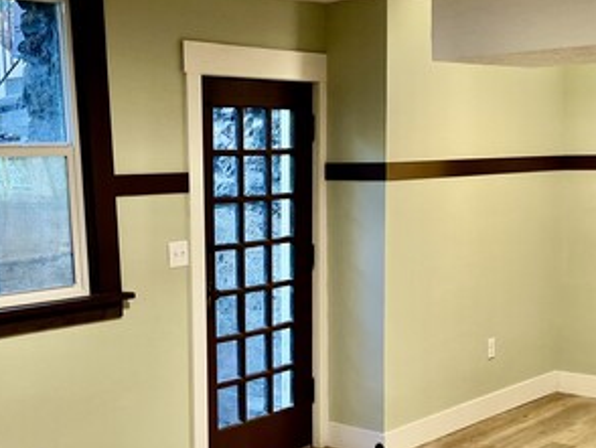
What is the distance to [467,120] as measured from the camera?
16.8ft

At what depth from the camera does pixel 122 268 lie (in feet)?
12.7

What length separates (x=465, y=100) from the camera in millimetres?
5098

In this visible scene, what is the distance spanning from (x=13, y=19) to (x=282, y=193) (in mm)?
1634

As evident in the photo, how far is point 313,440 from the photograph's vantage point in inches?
194

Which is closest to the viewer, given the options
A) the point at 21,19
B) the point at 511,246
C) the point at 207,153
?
the point at 21,19

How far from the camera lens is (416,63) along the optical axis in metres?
4.74

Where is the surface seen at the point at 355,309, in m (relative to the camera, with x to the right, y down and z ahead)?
(0.29, 0.44, 4.76)

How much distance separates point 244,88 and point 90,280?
4.06ft

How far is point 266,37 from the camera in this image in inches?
176

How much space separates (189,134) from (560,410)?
9.55ft

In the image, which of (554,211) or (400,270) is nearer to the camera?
(400,270)

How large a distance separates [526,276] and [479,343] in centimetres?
60

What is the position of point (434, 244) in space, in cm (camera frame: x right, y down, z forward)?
(71, 11, 495)

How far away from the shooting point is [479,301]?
5292 mm

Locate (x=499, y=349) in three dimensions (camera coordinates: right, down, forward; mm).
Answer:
(1175, 737, 5480)

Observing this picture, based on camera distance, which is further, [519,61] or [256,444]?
[256,444]

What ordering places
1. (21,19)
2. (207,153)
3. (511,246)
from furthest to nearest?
1. (511,246)
2. (207,153)
3. (21,19)

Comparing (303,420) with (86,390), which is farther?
(303,420)

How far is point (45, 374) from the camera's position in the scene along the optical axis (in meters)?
3.59

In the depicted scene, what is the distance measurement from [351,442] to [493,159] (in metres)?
1.77

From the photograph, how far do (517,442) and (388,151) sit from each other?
5.65 feet

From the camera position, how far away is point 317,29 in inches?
187
